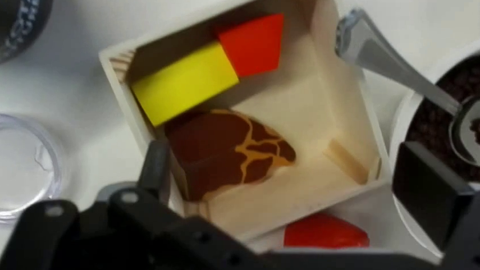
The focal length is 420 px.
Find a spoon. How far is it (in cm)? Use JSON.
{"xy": [395, 64], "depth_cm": 22.3}
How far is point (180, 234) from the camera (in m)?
0.092
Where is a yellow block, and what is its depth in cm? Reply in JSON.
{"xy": [187, 83], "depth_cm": 25.2}
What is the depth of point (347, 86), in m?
0.257
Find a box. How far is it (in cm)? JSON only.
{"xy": [296, 98], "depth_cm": 29.3}
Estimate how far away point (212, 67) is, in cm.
25.1
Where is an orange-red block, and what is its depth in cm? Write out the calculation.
Location: (254, 45)
Edges: (225, 54), (281, 40)
Span in pixels = sqrt((281 - 225)^2 + (54 - 40)^2) = 58 px
Real span ≈ 3.3 cm
Distance from the camera = focal length * real span / span in pixels = 420 * 3.3 / 58 = 23.9 cm
